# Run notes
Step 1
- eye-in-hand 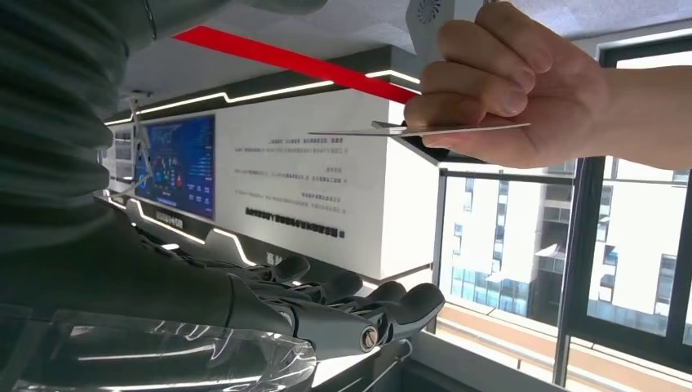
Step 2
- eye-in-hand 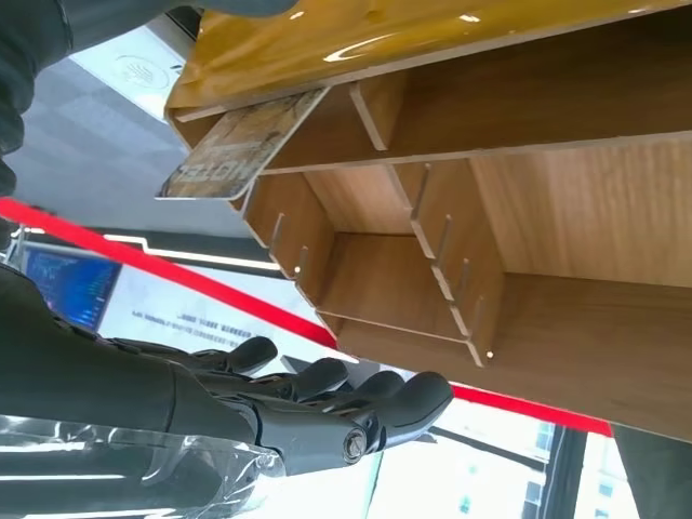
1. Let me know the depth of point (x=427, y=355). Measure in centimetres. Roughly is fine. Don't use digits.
Twenty-five centimetres.
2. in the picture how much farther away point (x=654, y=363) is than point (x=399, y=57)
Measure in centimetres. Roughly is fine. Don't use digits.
Seven centimetres.
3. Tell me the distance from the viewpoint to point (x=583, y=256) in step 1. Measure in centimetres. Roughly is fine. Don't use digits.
Two hundred ninety-seven centimetres.
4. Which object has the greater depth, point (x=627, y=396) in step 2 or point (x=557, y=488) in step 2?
Point (x=557, y=488) in step 2.
